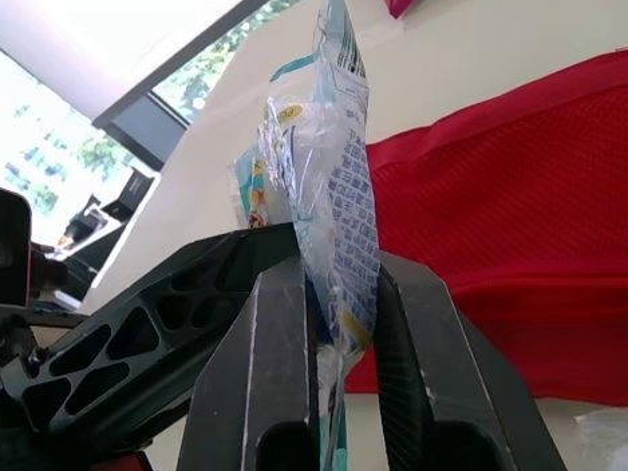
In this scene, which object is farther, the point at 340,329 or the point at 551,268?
the point at 551,268

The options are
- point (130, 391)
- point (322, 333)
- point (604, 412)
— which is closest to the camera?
point (322, 333)

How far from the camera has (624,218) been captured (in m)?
0.207

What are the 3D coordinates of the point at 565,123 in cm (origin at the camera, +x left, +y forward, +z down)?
(-11.8, 25.4, -5.3)

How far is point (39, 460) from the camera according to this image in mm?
104

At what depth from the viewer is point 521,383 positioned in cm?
6.6

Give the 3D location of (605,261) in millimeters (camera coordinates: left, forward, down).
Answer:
(-109, 201, 10)

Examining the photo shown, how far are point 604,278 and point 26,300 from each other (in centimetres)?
19.9

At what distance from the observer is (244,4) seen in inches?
37.77

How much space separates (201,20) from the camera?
1.049m

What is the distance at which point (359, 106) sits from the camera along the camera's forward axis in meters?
0.094

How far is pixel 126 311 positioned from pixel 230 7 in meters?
0.988

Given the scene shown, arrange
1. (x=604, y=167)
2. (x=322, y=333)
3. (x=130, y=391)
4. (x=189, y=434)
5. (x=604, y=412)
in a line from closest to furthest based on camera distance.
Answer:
1. (x=189, y=434)
2. (x=322, y=333)
3. (x=130, y=391)
4. (x=604, y=412)
5. (x=604, y=167)

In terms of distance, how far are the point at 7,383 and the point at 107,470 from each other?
3.1 cm

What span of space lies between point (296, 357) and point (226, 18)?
1.054 m

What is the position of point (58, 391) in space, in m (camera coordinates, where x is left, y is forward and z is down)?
(0.058, 0.113, 0.035)

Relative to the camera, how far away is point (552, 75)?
0.276 m

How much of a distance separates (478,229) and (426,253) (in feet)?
0.094

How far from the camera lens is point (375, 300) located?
83mm

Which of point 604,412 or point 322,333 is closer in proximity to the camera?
point 322,333

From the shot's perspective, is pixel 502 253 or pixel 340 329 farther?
pixel 502 253

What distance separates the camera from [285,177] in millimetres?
89

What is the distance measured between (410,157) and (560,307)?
0.145m
